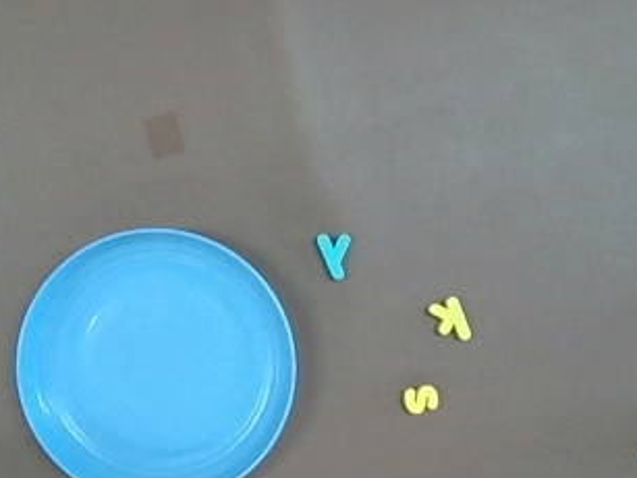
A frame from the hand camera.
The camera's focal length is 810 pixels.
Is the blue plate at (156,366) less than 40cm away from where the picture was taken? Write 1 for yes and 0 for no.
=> 0
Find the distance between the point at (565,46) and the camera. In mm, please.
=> 609mm
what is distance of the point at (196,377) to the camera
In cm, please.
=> 57.5cm
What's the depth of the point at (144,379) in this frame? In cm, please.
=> 57.1cm
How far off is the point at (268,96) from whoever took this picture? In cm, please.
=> 59.0cm
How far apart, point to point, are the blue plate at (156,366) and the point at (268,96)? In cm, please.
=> 21.1cm
